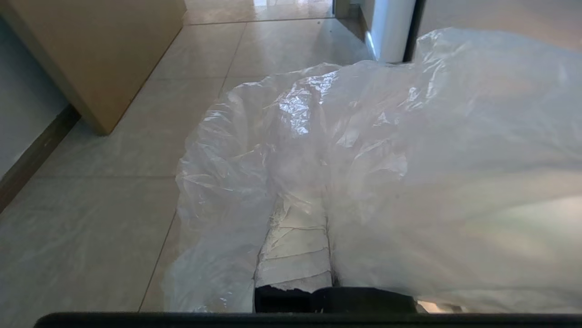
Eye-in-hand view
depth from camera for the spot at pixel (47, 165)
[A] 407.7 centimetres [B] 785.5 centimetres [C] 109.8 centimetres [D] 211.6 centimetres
[C]

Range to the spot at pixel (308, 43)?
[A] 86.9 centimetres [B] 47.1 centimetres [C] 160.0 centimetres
[C]

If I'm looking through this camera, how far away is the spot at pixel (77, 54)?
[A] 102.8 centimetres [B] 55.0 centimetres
[A]

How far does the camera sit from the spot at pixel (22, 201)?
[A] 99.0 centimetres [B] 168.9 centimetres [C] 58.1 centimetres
[A]

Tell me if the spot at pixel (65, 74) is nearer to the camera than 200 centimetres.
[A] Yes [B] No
[A]

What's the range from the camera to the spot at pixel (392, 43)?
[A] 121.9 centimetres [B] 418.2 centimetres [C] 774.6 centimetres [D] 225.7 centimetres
[A]

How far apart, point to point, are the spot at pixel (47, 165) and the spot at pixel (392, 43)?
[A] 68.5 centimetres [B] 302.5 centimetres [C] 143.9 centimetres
[C]

